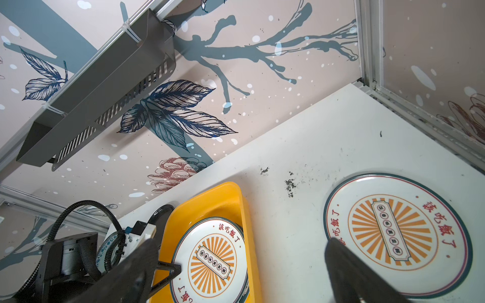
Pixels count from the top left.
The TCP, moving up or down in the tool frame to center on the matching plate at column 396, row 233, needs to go 15 centimeters down.
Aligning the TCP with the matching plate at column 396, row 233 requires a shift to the right.
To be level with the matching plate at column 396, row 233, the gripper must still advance 13 centimeters.
